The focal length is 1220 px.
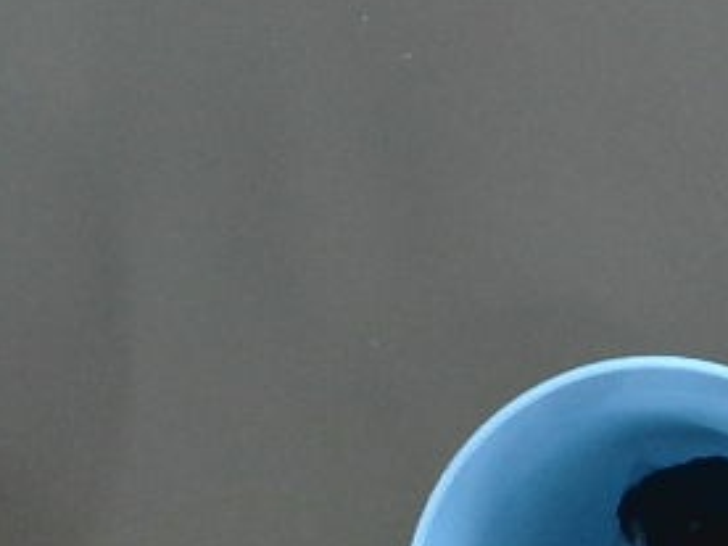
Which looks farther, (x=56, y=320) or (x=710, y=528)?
(x=56, y=320)

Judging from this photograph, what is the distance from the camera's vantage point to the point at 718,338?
10.32 inches

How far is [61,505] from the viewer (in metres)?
0.307

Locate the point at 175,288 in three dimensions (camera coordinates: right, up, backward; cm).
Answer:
(-4.6, -0.4, -30.9)

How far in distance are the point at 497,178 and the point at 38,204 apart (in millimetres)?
122

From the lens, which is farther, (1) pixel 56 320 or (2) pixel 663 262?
(1) pixel 56 320

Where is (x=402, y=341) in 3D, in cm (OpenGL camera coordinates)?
(0.9, -1.6, -28.7)

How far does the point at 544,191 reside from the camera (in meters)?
0.283

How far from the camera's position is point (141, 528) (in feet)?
0.980

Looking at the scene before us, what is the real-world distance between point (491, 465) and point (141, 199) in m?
0.152

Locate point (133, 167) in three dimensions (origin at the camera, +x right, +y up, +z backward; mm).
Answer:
(-58, 27, -321)

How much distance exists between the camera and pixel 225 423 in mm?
297

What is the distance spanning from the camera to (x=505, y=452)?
0.646 ft

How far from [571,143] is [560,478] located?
0.315 ft

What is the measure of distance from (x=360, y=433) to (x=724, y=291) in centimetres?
8.9

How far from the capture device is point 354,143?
0.989 feet

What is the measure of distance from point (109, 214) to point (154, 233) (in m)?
0.014

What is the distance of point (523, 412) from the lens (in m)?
0.191

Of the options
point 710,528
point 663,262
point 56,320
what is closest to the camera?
point 710,528

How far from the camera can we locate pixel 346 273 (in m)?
0.295

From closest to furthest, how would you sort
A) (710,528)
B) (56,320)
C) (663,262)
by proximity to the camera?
(710,528)
(663,262)
(56,320)

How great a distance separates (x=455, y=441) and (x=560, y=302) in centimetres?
4.0

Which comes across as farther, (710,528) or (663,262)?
(663,262)
